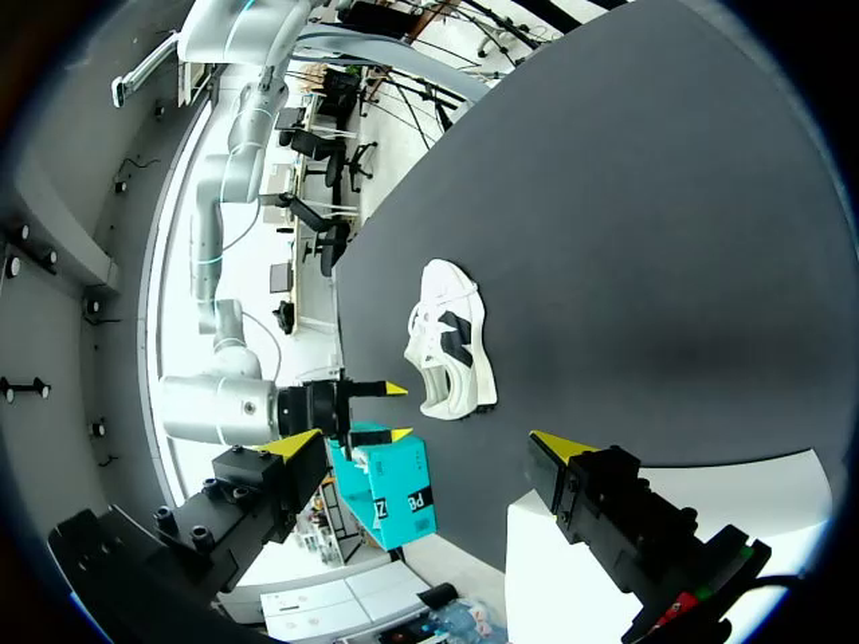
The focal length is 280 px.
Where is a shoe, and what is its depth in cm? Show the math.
Pixel: (446, 322)
Endpoints: (433, 261), (457, 417)
Apparent span = √((457 - 433)² + (417 - 261)²) = 158 px
True span ≈ 27.9 cm
Distance from the camera = focal length · true span / apparent span = 280 · 27.9 / 158 = 49.4 cm
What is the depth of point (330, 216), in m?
3.345
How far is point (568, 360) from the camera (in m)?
0.350
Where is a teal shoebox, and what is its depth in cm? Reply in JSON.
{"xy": [389, 497], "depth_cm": 58.7}
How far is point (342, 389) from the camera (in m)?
0.392
